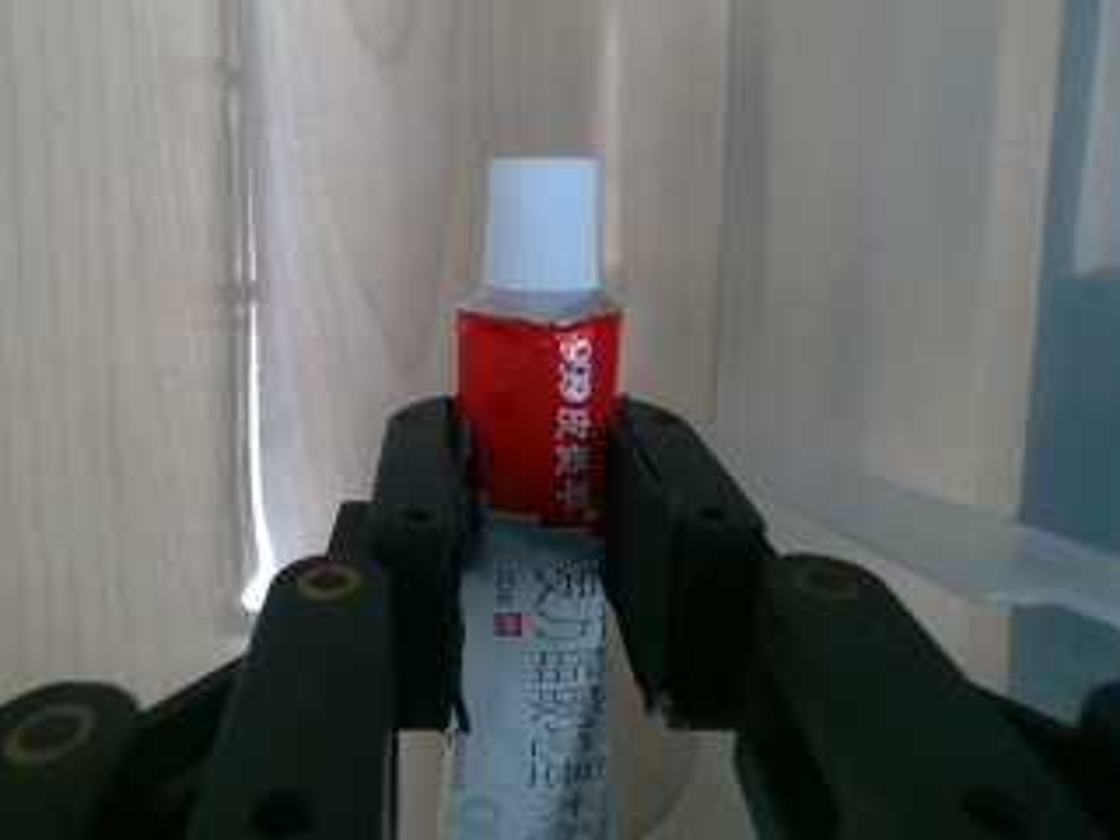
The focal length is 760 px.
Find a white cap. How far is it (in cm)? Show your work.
Location: (540, 222)
Edge pixels: (540, 159), (540, 292)
Apparent span = 292 − 159 = 133 px
Actual span ≈ 1.6 cm
Depth = focal length × actual span / apparent span = 760 × 1.6 / 133 = 9.1 cm
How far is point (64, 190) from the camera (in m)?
0.14
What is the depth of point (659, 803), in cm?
16.2
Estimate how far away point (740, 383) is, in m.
0.15
